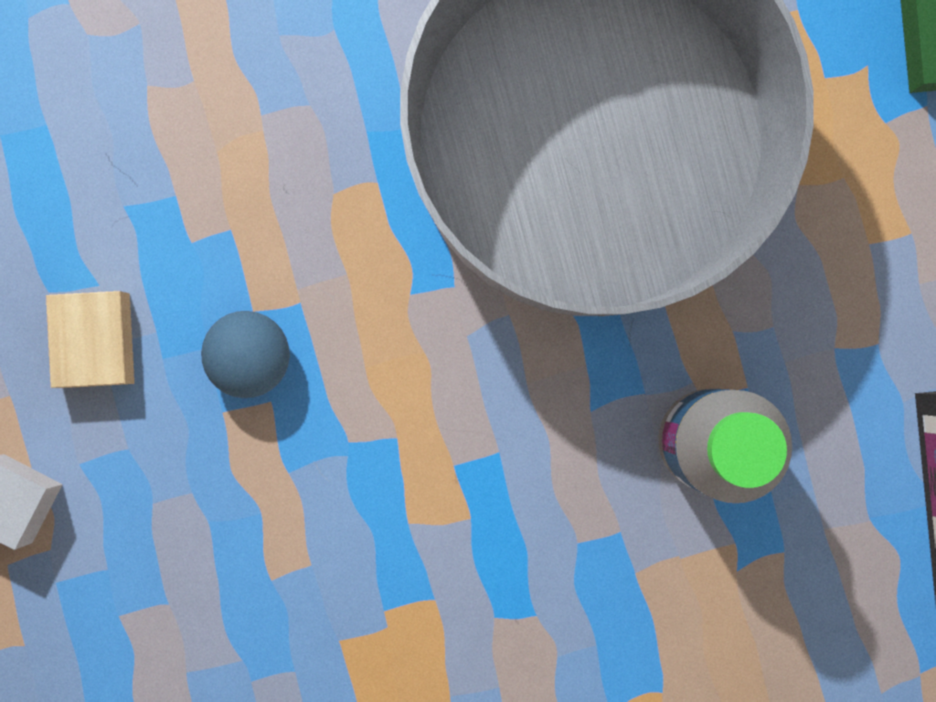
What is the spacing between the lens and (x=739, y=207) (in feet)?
2.534

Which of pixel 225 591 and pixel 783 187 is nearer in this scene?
pixel 783 187

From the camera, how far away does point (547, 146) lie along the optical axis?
2.535 ft

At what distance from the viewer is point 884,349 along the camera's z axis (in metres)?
0.775

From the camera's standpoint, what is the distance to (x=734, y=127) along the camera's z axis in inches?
30.43

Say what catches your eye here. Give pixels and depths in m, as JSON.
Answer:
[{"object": "bottle", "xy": [726, 443], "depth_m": 0.665}, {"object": "block", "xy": [90, 339], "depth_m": 0.753}]

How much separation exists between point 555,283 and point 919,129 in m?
0.185

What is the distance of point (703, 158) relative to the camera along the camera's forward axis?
0.773m

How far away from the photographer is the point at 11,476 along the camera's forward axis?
0.744m

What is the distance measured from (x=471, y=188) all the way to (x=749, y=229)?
0.131m

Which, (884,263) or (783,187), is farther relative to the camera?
(884,263)

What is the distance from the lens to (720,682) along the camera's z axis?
773 mm

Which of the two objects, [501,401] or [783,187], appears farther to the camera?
[501,401]

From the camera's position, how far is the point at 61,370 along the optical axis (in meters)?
0.753

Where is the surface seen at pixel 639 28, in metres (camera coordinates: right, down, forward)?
(0.080, -0.150, 0.774)

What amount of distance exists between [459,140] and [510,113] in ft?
0.088

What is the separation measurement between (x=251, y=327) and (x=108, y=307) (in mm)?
69

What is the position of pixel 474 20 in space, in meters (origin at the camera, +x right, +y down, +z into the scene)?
(0.003, -0.154, 0.774)
